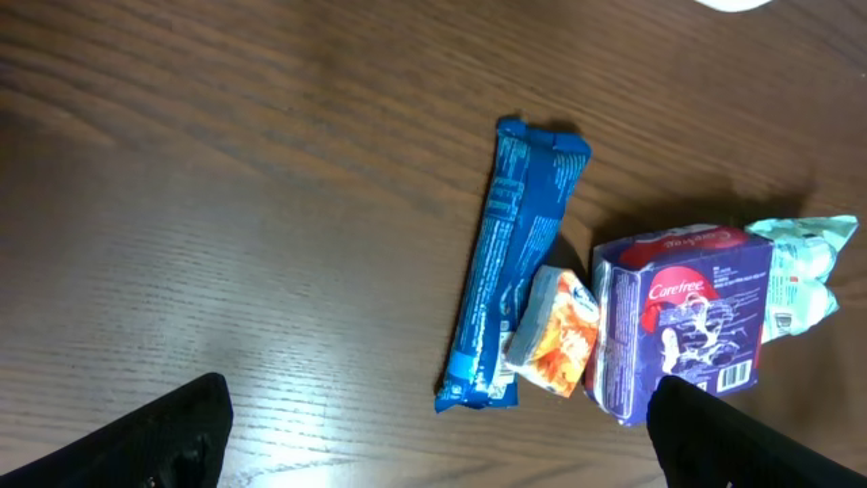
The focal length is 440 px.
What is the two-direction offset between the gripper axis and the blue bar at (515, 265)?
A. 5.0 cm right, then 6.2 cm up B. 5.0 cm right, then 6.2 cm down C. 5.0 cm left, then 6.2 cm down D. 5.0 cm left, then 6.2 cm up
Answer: B
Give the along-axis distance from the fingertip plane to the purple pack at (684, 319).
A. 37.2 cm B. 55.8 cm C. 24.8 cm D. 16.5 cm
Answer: D
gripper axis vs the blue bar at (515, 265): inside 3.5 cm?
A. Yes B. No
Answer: B
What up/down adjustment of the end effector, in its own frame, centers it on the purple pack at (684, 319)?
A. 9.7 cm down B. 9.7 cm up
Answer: A
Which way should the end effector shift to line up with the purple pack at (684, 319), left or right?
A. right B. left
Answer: A
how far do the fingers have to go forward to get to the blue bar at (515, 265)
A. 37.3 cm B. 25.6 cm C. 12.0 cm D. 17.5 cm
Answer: D
